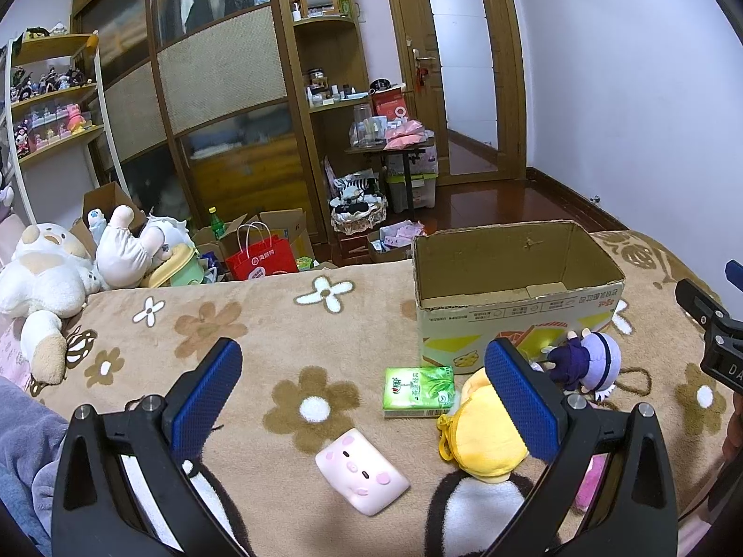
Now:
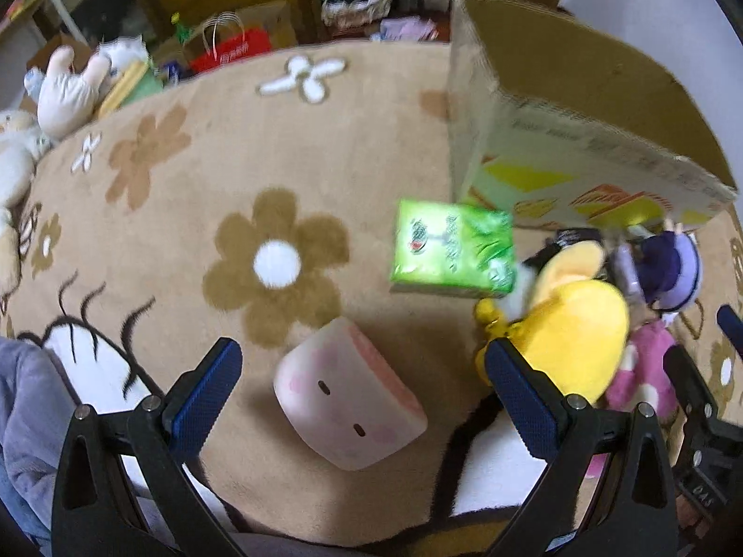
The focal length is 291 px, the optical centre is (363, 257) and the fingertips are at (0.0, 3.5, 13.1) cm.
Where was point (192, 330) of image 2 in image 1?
[255, 443]
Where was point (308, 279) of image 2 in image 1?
[334, 417]
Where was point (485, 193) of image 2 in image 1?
[432, 358]
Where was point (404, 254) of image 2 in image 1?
[388, 395]
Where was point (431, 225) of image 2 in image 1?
[403, 379]
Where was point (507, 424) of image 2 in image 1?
[470, 488]
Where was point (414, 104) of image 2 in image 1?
[397, 312]
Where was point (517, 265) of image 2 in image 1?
[456, 391]
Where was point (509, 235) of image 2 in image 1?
[451, 378]
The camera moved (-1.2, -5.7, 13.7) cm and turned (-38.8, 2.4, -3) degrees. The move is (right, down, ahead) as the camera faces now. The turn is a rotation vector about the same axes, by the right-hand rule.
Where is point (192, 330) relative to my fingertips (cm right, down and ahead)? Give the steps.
In image 1: (255, 443)
Lens distortion: too large to triangulate
Depth by eye ≈ 18.5 cm
Right of the camera ≈ -12.8 cm
Down from the camera ≈ 5.5 cm
From the fingertips = (right, down, depth) - fingertips = (-12.8, 5.5, 18.5) - (0.0, 3.5, 13.1) = (-12.8, 2.0, 5.4) cm
If I closed now, would that point be between the fingertips? no
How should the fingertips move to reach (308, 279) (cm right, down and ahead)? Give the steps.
In image 1: (334, 417)
Lens distortion: too large to triangulate
Depth by eye ≈ 19.1 cm
Right of the camera = (x - centre x) * depth / focal length = (308 - 363) * 19.1 / 291 = -3.6 cm
Down from the camera = (y - centre y) * depth / focal length = (279 - 257) * 19.1 / 291 = 1.4 cm
From the fingertips = (right, down, depth) - fingertips = (-3.6, 1.4, 19.1) - (0.0, 3.5, 13.1) = (-3.6, -2.1, 6.0) cm
If I closed now, would that point be between the fingertips? no
